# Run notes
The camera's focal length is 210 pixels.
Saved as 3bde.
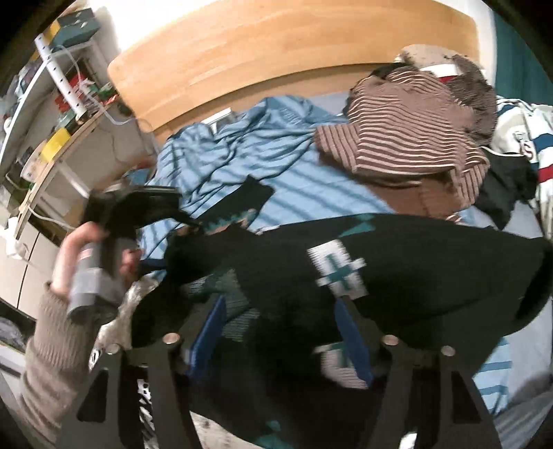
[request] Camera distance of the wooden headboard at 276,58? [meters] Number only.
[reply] 0.494
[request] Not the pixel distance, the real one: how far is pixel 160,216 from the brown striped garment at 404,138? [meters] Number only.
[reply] 0.431
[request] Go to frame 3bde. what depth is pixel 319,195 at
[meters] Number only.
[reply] 0.396
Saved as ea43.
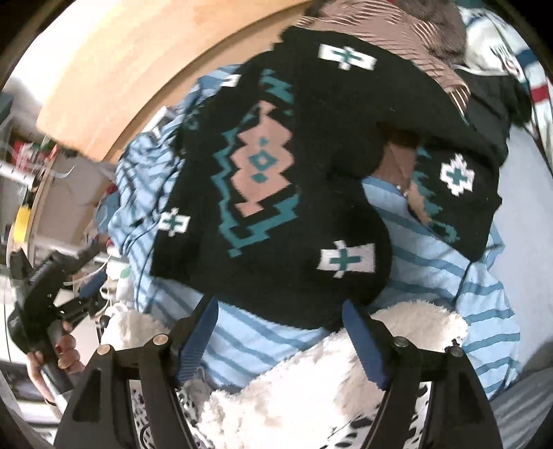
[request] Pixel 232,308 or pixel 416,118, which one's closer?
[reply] pixel 416,118
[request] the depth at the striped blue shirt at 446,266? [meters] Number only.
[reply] 0.208
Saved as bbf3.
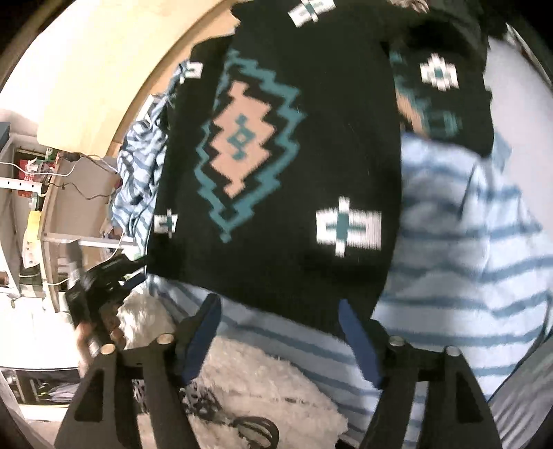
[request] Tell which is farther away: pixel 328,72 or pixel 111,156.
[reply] pixel 111,156
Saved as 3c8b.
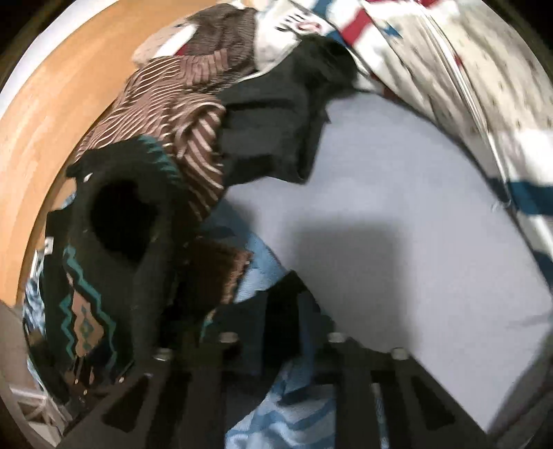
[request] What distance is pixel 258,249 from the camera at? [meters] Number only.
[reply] 0.184
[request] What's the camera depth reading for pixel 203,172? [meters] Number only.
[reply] 0.205
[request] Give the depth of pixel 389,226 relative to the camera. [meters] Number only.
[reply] 0.173
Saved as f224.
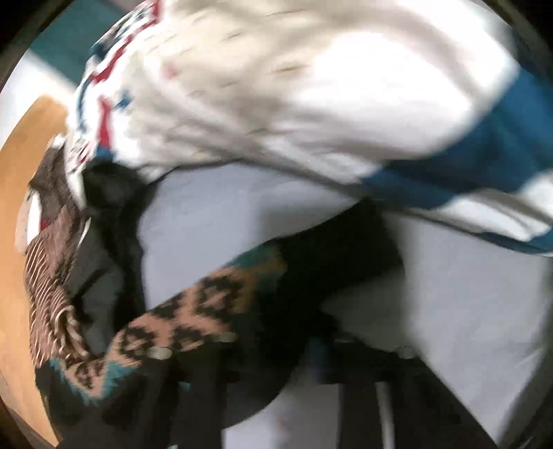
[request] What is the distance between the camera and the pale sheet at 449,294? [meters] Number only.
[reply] 0.095
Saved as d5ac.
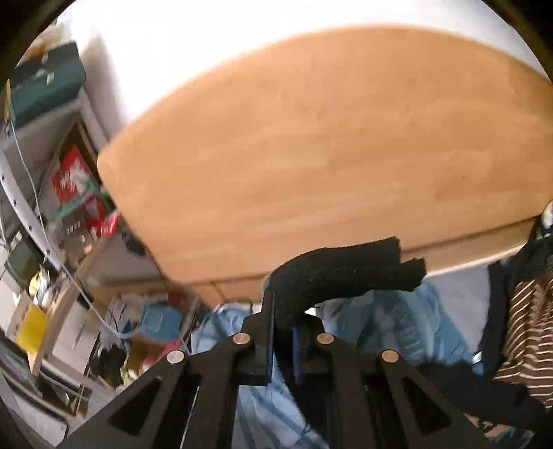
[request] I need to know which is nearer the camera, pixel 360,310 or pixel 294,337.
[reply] pixel 294,337
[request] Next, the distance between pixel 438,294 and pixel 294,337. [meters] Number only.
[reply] 0.421
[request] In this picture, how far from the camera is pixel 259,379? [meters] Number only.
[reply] 0.062
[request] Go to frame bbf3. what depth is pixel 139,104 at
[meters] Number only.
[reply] 0.523
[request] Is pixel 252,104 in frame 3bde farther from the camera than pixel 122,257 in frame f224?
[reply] Yes
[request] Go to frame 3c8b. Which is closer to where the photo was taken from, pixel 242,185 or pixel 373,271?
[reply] pixel 373,271
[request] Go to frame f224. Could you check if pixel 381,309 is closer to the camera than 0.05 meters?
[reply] No
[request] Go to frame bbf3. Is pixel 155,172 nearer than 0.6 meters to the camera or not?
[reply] Yes
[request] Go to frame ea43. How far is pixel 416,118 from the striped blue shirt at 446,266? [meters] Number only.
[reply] 0.199
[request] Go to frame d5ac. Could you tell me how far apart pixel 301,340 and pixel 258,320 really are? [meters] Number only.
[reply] 0.021
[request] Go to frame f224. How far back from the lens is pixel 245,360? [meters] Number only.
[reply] 0.083
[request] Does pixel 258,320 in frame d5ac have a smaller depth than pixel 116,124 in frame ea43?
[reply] Yes
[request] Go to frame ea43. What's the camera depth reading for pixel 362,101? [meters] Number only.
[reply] 0.233
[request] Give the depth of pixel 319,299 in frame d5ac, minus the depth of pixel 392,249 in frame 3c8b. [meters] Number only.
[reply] -0.075
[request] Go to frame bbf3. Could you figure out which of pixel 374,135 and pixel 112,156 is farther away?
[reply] pixel 112,156
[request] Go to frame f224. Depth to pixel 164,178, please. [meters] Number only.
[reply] 0.225
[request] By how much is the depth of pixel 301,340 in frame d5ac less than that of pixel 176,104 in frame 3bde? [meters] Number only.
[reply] 0.480
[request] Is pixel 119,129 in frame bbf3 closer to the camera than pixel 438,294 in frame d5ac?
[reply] No
